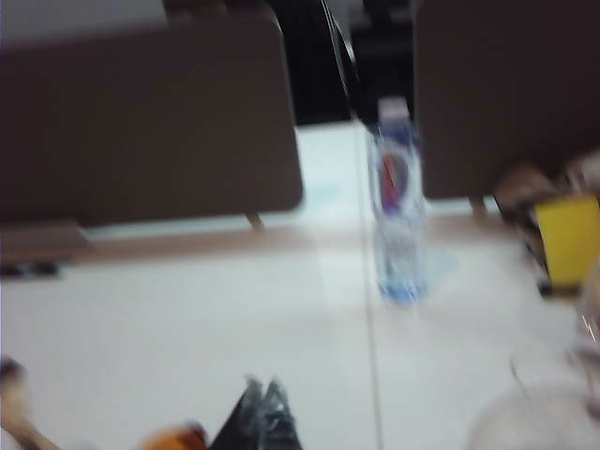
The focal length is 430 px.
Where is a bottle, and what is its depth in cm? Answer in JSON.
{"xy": [397, 191], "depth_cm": 48.2}
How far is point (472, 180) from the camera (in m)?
0.703
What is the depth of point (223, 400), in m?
0.443
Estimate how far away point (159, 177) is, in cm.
75.6
